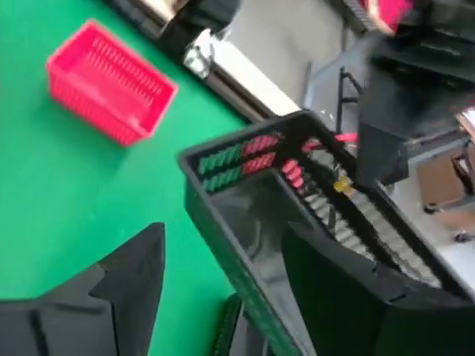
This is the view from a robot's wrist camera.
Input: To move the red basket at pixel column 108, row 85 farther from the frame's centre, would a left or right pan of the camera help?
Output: right
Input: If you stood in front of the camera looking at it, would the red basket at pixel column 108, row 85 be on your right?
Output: yes
